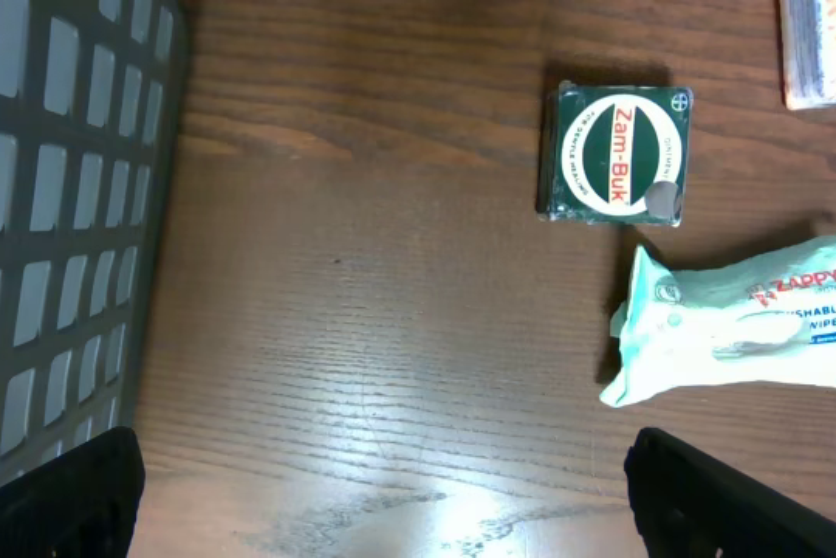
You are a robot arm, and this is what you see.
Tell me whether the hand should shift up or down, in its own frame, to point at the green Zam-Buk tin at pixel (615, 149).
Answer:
You'd move up.
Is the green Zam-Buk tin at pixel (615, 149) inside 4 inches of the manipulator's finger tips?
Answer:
no
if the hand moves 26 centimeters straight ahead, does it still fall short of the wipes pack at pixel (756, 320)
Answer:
no
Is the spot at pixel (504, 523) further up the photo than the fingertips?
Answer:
No.
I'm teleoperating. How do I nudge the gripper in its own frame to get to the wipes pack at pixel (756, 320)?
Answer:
The gripper should go 17.0 centimeters right, 4.3 centimeters down and 12.3 centimeters forward.
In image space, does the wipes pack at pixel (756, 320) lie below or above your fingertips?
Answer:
In the photo, the wipes pack at pixel (756, 320) is above the fingertips.
